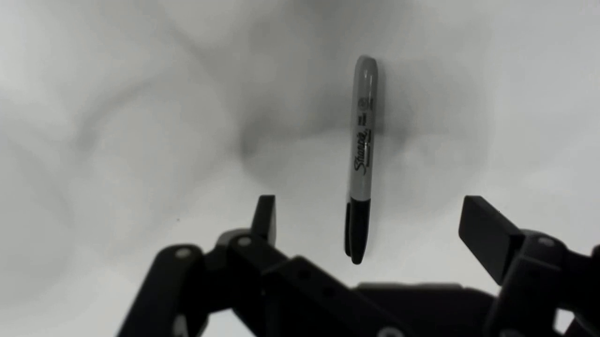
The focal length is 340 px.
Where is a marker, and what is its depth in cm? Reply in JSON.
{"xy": [365, 70], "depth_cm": 19.7}
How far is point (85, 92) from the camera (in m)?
0.20
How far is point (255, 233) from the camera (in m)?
0.12
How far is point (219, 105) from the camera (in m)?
0.20
